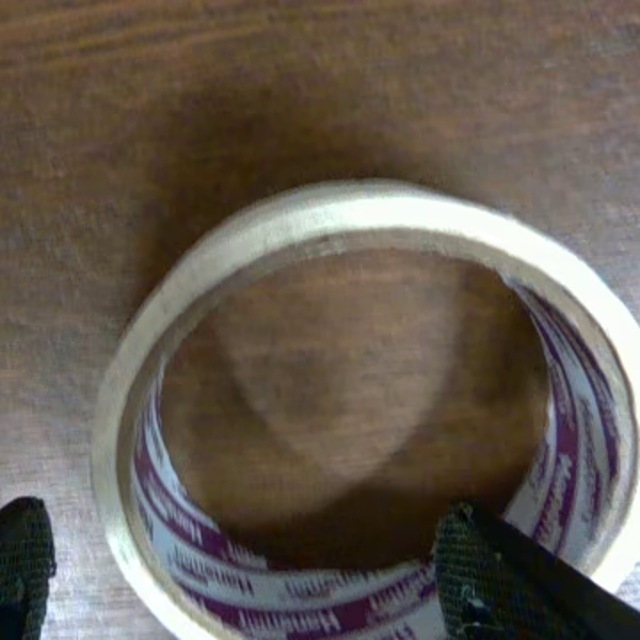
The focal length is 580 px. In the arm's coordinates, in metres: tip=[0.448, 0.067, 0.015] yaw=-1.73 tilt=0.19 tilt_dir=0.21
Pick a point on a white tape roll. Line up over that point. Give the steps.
White tape roll: at (587, 504)
Spot straight below the gripper: (253, 447)
Offset right in the image ≈ 0.057 m
Offset up in the image ≈ 0.004 m
Image right, in the arm's axes = (cos(yaw), sin(yaw)) = (cos(-1.73), sin(-1.73)) = (-0.159, -0.987)
Image up, in the arm's axes = (-sin(yaw), cos(yaw)) = (0.987, -0.159)
Move = offset right × image right + offset up × image up = 0.057 × (-0.159, -0.987) + 0.004 × (0.987, -0.159) = (-0.005, -0.057) m
Target = tip + move = (0.448, 0.067) + (-0.005, -0.057) = (0.443, 0.010) m
Distance to move = √((-0.005)² + (-0.057)²) = 0.057 m
Already lined up (within 0.02 m)? 0.057 ≥ 0.02, so no
